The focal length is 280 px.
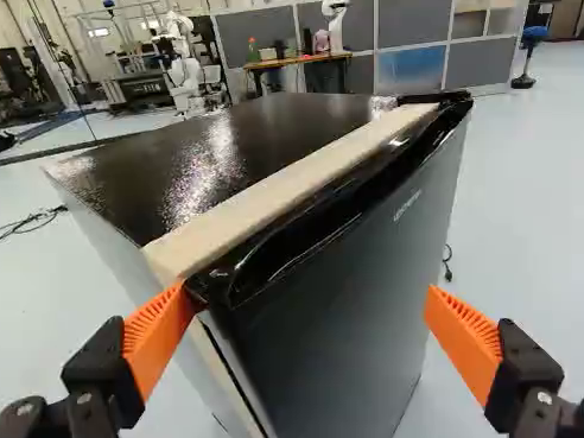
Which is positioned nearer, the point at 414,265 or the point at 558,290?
the point at 414,265

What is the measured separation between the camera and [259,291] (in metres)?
0.177

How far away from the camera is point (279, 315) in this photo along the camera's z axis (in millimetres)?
198

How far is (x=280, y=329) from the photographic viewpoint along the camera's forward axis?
0.204 meters

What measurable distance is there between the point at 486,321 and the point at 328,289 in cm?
12.2

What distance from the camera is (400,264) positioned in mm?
354

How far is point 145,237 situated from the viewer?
0.215m

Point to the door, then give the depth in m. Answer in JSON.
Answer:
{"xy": [329, 336], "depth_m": 0.262}

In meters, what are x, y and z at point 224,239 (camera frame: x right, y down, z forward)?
(-0.044, 0.014, 0.192)

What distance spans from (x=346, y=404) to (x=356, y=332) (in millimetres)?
120

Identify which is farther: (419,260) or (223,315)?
(419,260)

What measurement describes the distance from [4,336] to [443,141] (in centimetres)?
181.9

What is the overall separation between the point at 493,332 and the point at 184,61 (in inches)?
114.38

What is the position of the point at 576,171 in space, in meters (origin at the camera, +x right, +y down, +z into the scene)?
(1.864, -0.314, 1.691)

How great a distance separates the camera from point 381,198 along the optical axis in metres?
0.261

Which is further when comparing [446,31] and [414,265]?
[446,31]

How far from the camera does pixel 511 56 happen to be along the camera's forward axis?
323.3 centimetres

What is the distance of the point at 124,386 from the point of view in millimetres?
115
